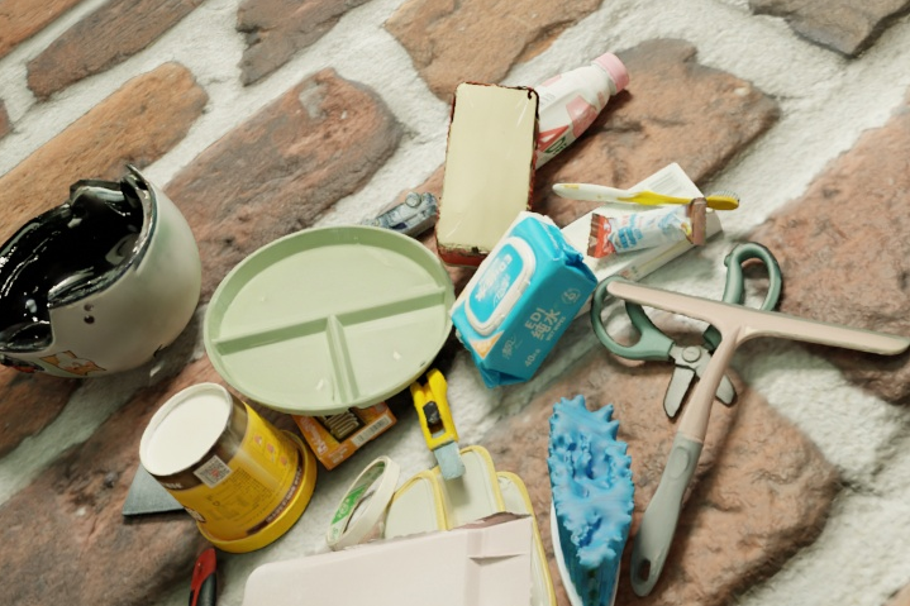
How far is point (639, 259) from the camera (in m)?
1.021
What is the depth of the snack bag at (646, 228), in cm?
99.3
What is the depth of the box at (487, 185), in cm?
107.5
